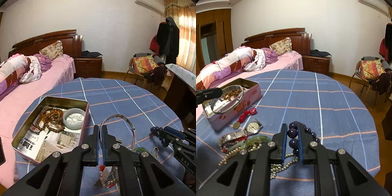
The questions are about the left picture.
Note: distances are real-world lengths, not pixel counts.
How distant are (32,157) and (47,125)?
99mm

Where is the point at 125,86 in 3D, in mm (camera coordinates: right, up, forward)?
(133, 57, 442)

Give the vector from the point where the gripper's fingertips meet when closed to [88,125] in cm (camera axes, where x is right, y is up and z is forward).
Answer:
(-2.9, -3.4, 12.4)

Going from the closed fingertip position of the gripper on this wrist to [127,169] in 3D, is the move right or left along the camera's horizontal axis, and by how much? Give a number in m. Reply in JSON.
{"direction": "right", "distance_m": 0.019}

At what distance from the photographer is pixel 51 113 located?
24.6 cm

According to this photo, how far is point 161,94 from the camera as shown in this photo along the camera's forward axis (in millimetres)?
1702

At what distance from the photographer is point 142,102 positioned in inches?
14.00

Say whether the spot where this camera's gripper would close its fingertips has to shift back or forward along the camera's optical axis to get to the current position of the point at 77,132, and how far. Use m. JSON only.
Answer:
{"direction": "forward", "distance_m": 0.095}

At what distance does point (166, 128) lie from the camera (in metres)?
0.16

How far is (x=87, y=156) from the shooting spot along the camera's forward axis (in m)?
0.07

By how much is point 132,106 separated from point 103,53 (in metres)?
1.96

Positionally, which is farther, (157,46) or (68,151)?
(157,46)

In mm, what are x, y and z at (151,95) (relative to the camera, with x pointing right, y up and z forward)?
(256, 15, 394)

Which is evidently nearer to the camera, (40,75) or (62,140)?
(62,140)

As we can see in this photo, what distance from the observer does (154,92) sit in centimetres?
171.4

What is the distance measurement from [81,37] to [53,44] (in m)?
0.57

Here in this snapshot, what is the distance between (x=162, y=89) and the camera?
192.3 centimetres

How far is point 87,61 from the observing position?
5.455 feet

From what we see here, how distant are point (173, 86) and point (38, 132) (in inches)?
56.95

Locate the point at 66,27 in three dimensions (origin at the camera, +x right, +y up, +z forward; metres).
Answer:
(-0.696, 1.551, 1.507)

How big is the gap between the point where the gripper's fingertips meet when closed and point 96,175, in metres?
0.11

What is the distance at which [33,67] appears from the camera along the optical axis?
841 millimetres

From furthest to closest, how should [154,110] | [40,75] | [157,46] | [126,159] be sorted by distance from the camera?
[157,46]
[40,75]
[154,110]
[126,159]

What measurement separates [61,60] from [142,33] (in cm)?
195.7

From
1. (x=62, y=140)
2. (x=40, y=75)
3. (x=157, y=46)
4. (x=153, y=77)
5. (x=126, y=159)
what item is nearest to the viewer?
(x=126, y=159)

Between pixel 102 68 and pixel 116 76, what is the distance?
381 mm

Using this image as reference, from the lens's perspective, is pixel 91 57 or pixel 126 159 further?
pixel 91 57
